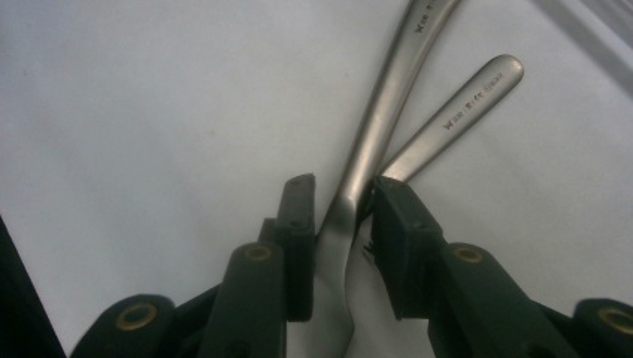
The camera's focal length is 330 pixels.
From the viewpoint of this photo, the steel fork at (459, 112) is 0.115 m away.
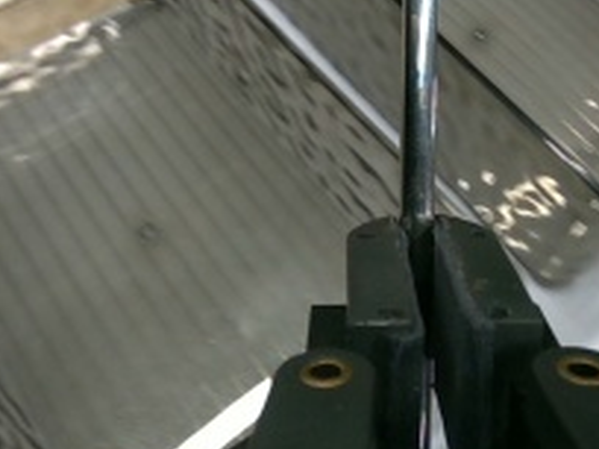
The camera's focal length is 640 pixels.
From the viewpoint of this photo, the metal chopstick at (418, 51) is 0.088 m away.
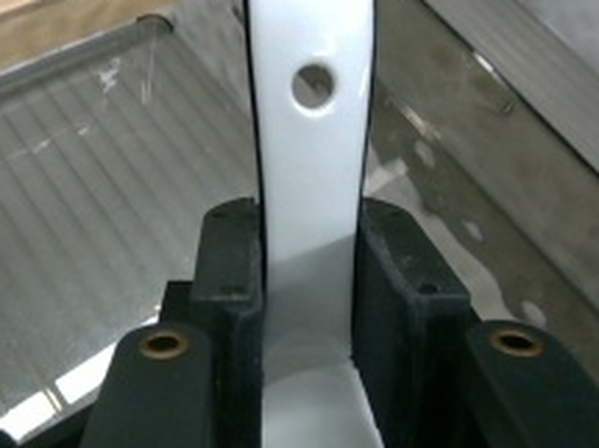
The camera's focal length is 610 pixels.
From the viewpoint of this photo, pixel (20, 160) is 0.232 m away.
